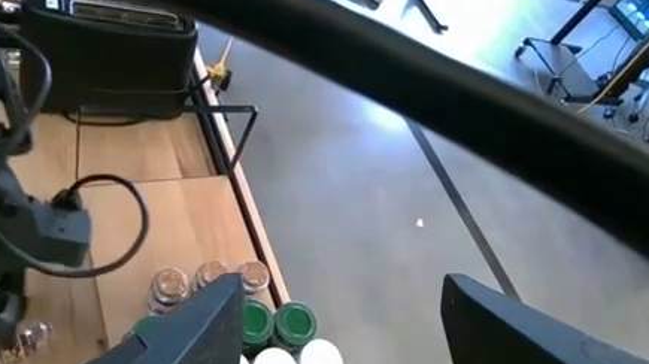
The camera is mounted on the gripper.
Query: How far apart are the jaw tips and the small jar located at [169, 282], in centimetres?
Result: 42.5 cm
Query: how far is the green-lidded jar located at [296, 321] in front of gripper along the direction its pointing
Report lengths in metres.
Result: 0.315 m
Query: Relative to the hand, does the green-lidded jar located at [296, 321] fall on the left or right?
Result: Left
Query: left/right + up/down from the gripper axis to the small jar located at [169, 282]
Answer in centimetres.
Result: 14.8 cm to the left, then 19.1 cm down
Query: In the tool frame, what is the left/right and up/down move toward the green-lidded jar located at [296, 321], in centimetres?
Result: 1.5 cm to the left, then 21.6 cm down
